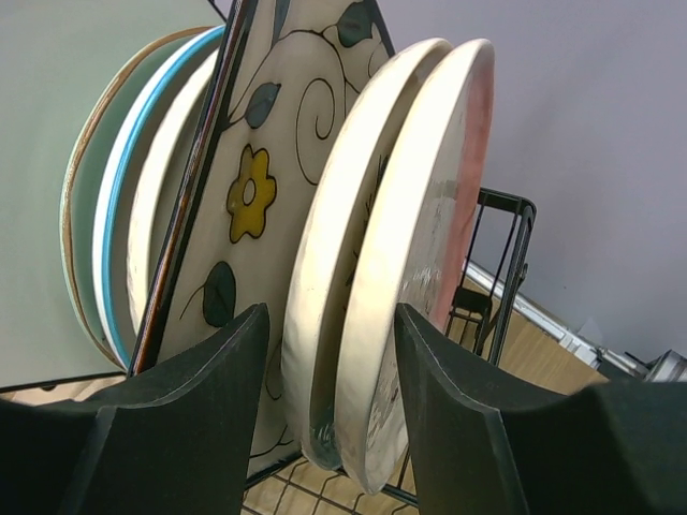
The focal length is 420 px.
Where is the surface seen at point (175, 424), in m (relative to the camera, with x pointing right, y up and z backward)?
(-0.029, -0.028, -0.072)

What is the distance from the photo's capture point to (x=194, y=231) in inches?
4.41

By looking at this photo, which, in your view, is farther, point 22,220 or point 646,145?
point 646,145

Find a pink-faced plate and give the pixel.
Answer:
[440,193]

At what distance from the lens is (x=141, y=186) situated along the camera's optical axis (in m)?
0.145

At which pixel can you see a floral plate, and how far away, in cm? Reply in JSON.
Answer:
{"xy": [268, 182], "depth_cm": 15.4}

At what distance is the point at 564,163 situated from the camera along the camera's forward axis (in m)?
0.394

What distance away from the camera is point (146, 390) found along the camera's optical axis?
0.078 meters

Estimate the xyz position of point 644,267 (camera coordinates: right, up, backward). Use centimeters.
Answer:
(29.3, -0.8, -40.9)

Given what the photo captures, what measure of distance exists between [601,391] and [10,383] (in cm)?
22.1

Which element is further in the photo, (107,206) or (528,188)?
(528,188)

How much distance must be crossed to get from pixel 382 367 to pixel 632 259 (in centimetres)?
39.0

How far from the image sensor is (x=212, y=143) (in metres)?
0.110

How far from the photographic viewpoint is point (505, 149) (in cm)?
43.1

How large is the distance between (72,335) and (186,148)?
0.120 metres

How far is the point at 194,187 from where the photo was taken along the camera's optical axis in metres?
0.107

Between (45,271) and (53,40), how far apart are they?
0.094 meters

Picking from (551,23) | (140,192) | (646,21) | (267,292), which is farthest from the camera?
(551,23)

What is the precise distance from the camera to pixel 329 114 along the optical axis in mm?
187

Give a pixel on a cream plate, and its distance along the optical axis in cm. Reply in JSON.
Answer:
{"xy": [338, 279], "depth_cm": 12.5}
